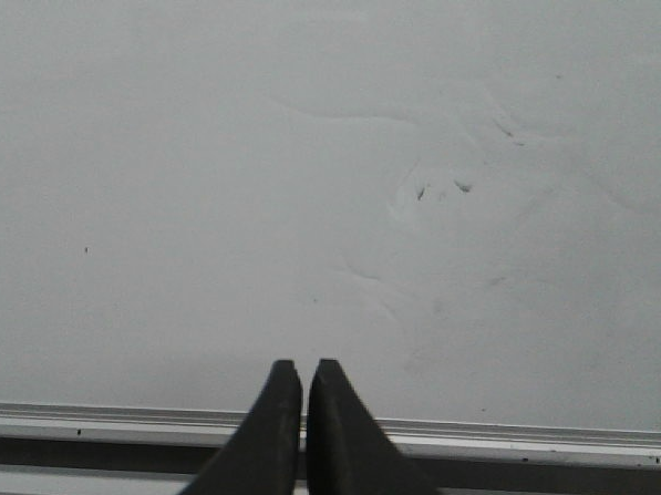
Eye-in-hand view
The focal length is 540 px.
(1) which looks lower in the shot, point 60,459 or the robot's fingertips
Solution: point 60,459
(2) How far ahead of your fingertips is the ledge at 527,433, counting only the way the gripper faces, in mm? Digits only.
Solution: 112
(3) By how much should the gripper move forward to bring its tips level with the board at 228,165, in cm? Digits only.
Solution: 13
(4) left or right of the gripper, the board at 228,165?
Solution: left
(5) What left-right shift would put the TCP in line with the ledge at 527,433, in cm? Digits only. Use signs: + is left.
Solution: -10
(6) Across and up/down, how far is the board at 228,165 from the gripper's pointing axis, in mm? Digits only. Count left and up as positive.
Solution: 31, 22
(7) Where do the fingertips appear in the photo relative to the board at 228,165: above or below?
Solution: below
